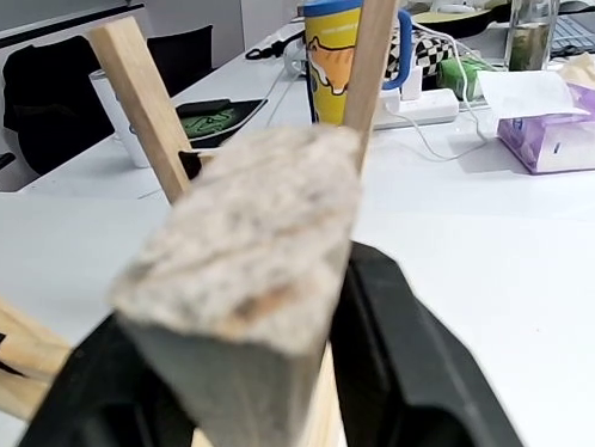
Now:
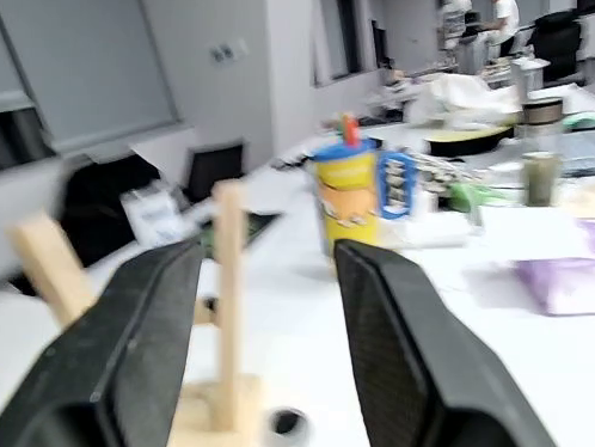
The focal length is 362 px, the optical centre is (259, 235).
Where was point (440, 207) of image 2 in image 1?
[428, 88]
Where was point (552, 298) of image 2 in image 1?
[540, 156]
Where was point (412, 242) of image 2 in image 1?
[404, 116]
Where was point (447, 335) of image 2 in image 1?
on the gripper
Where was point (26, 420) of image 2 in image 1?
on the gripper
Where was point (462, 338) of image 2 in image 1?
on the gripper
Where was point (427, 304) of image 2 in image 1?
on the gripper
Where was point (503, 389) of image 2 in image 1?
on the gripper
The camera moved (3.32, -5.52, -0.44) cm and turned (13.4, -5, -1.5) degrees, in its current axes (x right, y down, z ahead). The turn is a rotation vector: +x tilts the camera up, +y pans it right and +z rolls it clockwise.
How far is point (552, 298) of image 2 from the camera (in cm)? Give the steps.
In image 1: (540, 156)
Lens distortion: small
Corrected for the turn = (540, 156) rotated by (-13.4, 5, 1.5) degrees = (588, 247)
Parallax in y = 247 - 298 = -51 px
Pixels from centre = 247 - 235 = 12 px
Depth = (focal length * move down - pixels from centre * move ahead) / parallax = (362 * (-5.52) - 12 * (-0.44)) / (-51) = (-1998.24 - (-5.28)) / (-51) = -1992.96 / (-51) = 39.1 cm
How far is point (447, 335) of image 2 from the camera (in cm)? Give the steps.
In image 1: it moves with the camera, so can't triangulate
Estimated depth ≈ 6.0 cm
